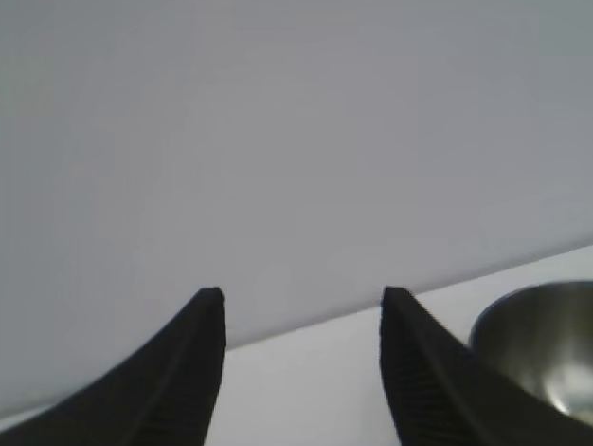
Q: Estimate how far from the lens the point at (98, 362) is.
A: 48.8 centimetres.
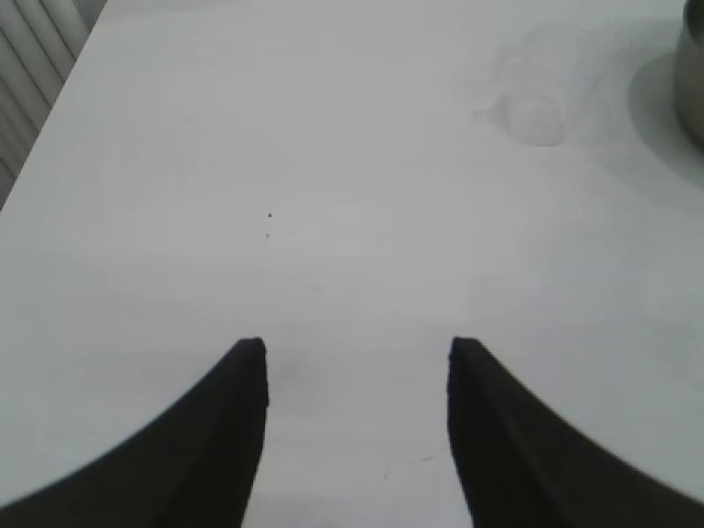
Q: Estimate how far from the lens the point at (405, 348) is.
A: 40.9 centimetres.
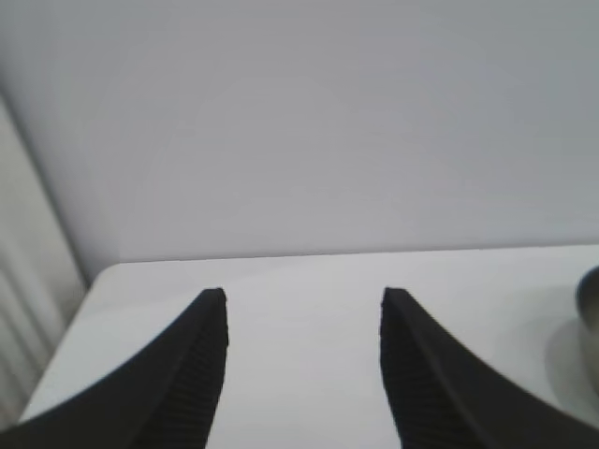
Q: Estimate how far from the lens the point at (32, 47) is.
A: 53.4 centimetres.
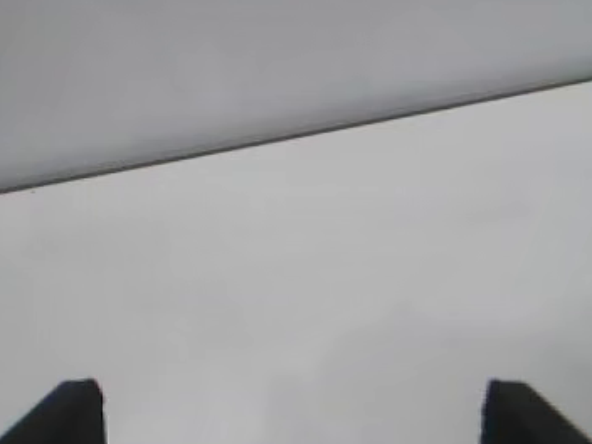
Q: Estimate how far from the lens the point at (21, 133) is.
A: 28.8 centimetres.
